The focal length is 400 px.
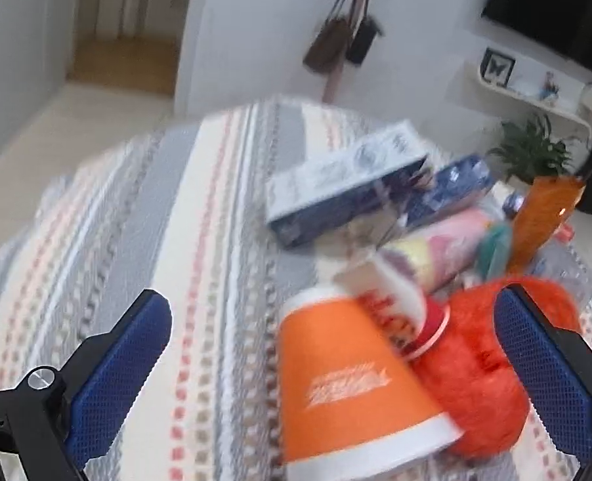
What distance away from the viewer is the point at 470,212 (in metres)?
0.36

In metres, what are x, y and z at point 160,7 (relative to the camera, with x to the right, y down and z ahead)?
(-1.145, -1.814, 2.729)

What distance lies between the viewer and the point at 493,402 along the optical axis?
217mm

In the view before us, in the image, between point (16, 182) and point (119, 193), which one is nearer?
point (119, 193)

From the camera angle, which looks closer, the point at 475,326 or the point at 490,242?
the point at 475,326

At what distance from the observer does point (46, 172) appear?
1433 mm

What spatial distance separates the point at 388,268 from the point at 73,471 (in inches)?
8.31

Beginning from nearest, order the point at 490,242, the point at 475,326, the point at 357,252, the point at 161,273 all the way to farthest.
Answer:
the point at 475,326 → the point at 161,273 → the point at 490,242 → the point at 357,252

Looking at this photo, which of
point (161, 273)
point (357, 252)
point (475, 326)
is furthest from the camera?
point (357, 252)

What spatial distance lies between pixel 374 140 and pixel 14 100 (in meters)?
1.78

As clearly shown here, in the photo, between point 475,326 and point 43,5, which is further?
point 43,5

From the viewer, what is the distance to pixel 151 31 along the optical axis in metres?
2.86

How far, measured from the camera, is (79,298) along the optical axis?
26.3 cm

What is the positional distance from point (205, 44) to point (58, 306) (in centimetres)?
173.9

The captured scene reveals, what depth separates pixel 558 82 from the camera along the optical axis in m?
1.81

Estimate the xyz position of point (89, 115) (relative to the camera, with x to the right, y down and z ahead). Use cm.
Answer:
(-107.9, -59.9, 181.4)

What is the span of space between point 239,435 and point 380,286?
0.12 meters

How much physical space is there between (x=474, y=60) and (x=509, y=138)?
0.47 meters

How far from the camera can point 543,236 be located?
1.028 ft

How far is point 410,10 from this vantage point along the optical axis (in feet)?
5.19

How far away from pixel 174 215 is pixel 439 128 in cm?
195.8

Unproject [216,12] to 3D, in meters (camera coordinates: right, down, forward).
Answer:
(-0.381, -1.006, 1.589)

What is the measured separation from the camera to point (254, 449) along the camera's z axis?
0.21 metres
